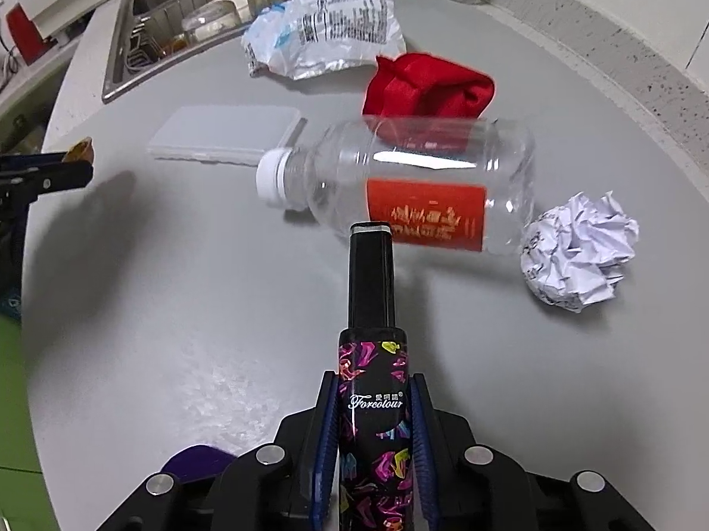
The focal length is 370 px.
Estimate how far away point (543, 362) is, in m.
0.156
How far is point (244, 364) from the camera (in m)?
0.158
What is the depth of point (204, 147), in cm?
21.1
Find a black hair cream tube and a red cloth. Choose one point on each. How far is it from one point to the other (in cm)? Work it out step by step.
Black hair cream tube: pixel (376, 417), depth: about 10.3 cm
Red cloth: pixel (428, 89), depth: about 15.9 cm
Gap across the image: about 14.0 cm
Depth gap = 15.9 - 10.3 = 5.6 cm
Straight-line distance = sqrt(gap across the image^2 + depth gap^2) = sqrt(14.0^2 + 5.6^2) = 15.1 cm
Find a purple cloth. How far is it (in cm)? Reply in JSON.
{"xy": [199, 458], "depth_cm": 13.7}
